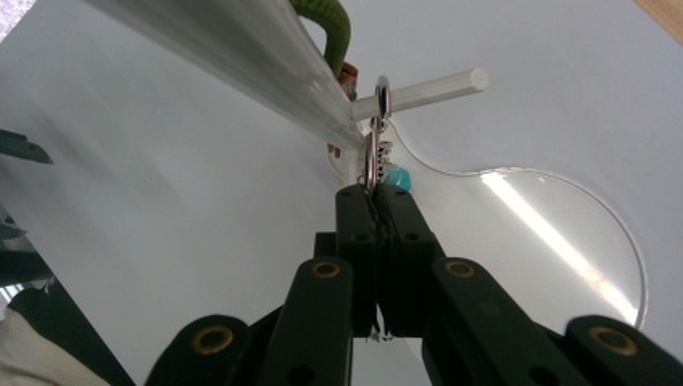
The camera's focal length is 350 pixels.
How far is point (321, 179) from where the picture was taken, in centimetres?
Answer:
28.0 cm
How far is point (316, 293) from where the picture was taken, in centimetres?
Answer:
6.4 cm
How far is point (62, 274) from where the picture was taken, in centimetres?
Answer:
33.1 cm
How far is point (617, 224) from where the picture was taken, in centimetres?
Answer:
24.0 cm
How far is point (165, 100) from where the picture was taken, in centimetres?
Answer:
30.4 cm
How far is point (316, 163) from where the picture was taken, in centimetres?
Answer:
28.0 cm
